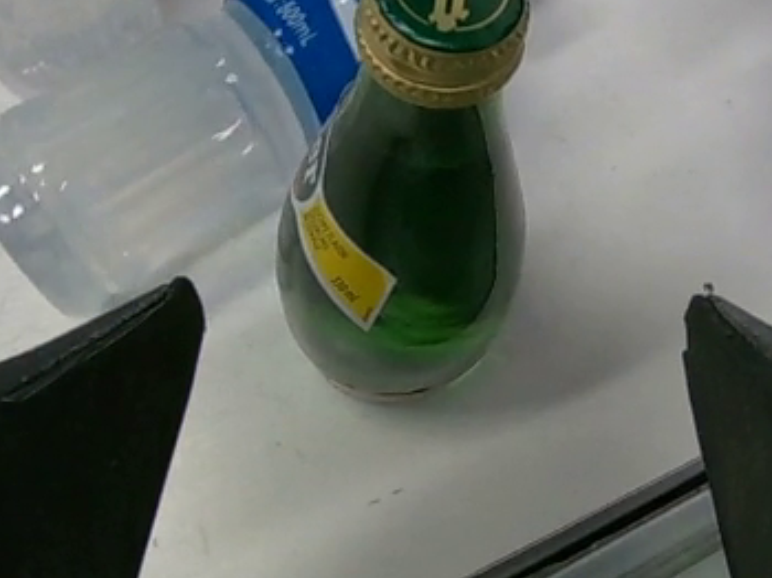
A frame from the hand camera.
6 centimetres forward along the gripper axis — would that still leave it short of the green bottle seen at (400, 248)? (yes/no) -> No.
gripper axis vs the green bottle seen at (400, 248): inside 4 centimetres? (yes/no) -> Yes.
